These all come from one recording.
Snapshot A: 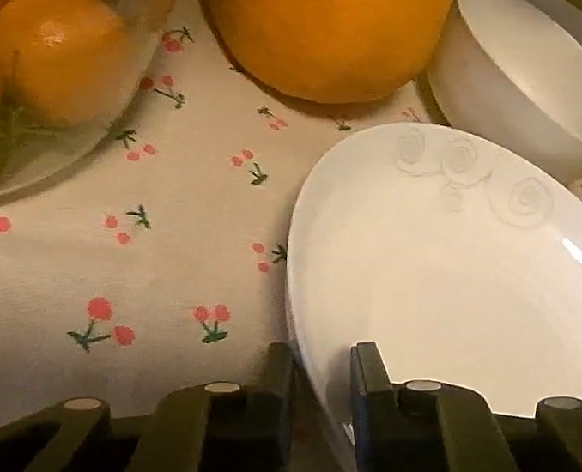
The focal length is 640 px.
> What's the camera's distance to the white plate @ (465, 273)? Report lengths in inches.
8.4
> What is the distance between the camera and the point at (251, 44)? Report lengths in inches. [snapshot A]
8.5
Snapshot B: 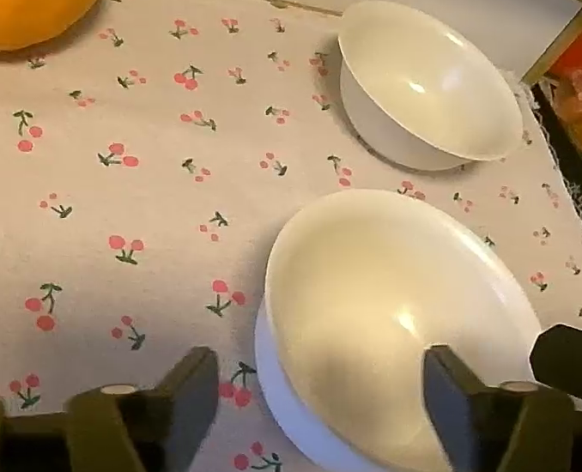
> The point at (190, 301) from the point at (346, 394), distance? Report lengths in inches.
2.6
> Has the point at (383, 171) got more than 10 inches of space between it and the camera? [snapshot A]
no
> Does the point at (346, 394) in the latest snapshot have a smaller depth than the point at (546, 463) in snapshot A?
no
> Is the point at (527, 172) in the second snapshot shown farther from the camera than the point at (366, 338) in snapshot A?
yes
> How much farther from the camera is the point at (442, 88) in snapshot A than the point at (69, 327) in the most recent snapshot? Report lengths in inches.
2.1
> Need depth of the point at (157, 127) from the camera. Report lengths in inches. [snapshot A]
7.6
